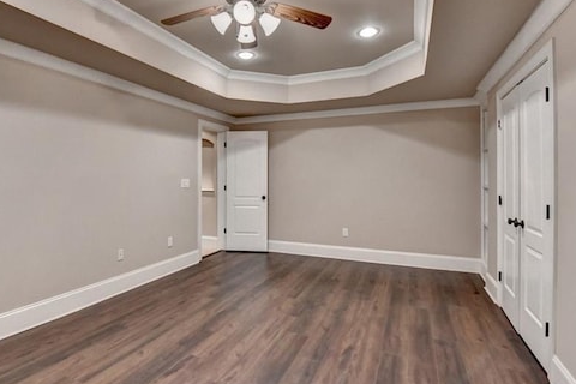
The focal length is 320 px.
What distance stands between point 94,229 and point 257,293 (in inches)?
74.6

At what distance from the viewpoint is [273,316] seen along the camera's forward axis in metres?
3.12

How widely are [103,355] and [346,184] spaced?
3.93 m

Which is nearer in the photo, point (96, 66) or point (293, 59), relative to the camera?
point (96, 66)

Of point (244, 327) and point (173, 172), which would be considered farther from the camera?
point (173, 172)

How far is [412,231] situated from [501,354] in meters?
2.47

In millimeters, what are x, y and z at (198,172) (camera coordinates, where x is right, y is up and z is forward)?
(-1387, 309, 4902)

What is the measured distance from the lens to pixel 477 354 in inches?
98.9

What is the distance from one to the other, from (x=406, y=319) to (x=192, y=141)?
3625 millimetres

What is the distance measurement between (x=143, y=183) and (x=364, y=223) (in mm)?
3289

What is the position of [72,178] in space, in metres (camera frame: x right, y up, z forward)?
(-2.14, 0.14, 3.09)

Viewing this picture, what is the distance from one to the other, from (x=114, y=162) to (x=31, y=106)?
0.97 m

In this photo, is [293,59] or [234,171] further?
[234,171]

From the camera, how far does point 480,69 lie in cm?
338

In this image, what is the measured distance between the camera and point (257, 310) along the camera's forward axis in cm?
325

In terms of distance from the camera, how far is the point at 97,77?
129 inches

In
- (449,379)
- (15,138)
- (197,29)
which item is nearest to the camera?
(449,379)

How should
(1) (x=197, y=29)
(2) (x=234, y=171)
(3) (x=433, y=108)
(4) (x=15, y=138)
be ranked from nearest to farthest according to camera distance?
1. (4) (x=15, y=138)
2. (1) (x=197, y=29)
3. (3) (x=433, y=108)
4. (2) (x=234, y=171)

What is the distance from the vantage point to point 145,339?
8.64 feet

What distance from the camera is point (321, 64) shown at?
4.19 m

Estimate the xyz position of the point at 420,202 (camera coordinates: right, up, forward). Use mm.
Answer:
(1936, -144, 4845)

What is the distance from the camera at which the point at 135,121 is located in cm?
380

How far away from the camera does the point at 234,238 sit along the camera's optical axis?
5766 mm
